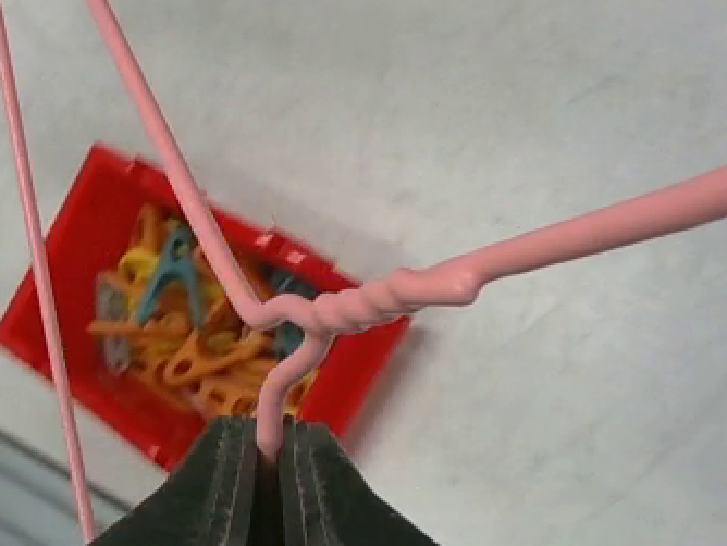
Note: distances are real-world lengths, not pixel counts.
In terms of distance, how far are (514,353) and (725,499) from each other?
111mm

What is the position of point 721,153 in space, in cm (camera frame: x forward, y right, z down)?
(41.4, 16.3, -5.5)

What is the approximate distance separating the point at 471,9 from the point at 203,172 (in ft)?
0.57

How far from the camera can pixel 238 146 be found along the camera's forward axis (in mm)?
496

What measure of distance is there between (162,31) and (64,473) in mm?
277

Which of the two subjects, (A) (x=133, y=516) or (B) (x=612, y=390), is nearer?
(A) (x=133, y=516)

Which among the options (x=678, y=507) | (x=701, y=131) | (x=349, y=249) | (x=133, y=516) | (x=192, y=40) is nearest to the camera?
(x=133, y=516)

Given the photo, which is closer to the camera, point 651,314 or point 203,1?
point 651,314

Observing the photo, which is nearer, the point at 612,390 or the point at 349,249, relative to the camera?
the point at 612,390

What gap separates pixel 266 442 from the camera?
0.12m

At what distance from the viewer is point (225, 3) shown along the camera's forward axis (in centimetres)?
51.7

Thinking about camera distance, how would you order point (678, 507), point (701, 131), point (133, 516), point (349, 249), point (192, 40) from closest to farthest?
point (133, 516), point (678, 507), point (701, 131), point (349, 249), point (192, 40)

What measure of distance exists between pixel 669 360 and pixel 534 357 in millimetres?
60

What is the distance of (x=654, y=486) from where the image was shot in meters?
0.40

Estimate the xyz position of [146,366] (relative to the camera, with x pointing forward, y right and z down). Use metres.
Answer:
(0.467, -0.121, 0.052)

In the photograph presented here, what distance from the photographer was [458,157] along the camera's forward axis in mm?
453

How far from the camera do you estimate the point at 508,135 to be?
1.467 feet

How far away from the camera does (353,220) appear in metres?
0.47

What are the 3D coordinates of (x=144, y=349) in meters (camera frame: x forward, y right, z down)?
(0.468, -0.122, 0.043)

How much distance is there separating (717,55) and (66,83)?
37.8 centimetres

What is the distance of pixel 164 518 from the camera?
9.0 centimetres

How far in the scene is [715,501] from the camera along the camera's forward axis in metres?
0.39

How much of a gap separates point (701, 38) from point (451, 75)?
119mm
